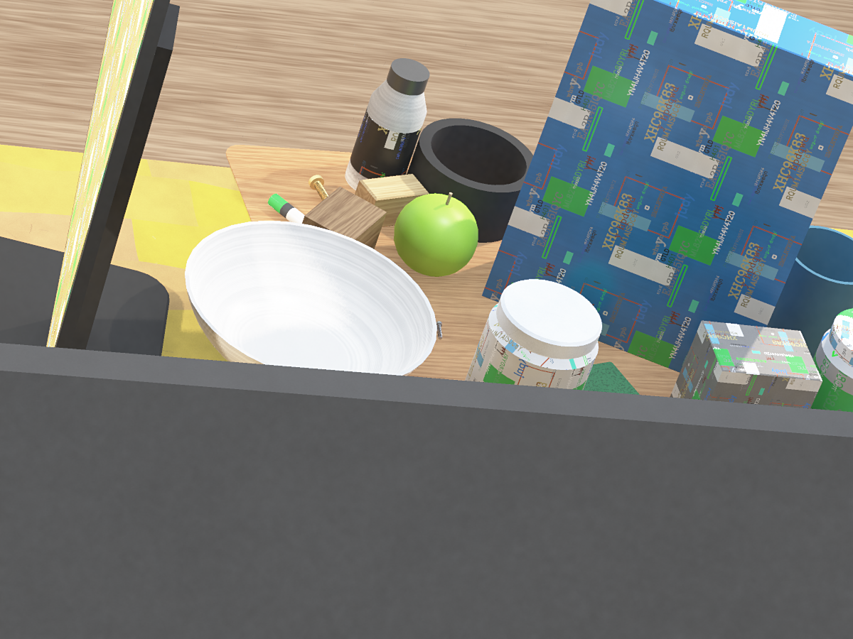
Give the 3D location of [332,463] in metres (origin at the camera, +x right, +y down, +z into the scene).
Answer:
(-0.044, 0.068, 1.700)

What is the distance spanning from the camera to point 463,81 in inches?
174.31

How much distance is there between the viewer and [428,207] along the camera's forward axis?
8.679 feet

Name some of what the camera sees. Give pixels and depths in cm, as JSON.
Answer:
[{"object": "bowl", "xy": [307, 300], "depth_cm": 258.9}]

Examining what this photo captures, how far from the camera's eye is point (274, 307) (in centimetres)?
257.9

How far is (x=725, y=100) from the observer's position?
8.326ft

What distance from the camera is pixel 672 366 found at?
2665 millimetres

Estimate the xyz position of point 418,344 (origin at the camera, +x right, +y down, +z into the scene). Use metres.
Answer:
(-0.006, 0.018, 2.538)

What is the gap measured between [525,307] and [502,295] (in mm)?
18

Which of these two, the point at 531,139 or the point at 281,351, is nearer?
the point at 281,351

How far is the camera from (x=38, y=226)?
2586 mm

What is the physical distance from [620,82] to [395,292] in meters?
0.220

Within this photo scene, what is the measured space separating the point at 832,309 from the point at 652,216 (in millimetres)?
179

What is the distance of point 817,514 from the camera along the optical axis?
1.796 meters

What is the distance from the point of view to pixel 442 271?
8.702ft

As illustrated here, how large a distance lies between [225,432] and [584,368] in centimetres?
82.0

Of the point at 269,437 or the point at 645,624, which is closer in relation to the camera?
the point at 269,437
